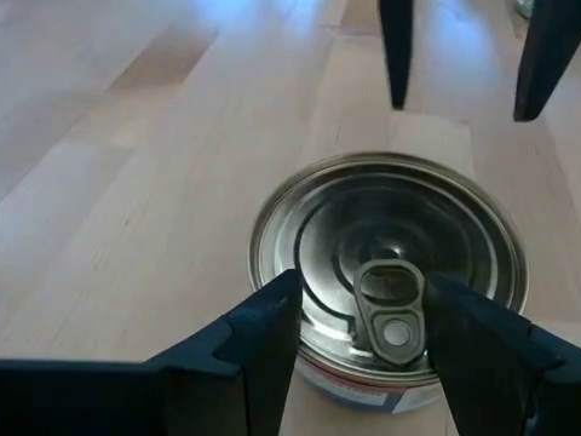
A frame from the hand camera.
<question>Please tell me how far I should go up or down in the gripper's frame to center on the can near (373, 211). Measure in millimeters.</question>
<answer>11 mm up</answer>
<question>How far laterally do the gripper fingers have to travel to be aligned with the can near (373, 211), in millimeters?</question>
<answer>6 mm to the right</answer>
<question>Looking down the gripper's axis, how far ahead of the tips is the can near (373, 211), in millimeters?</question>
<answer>35 mm</answer>
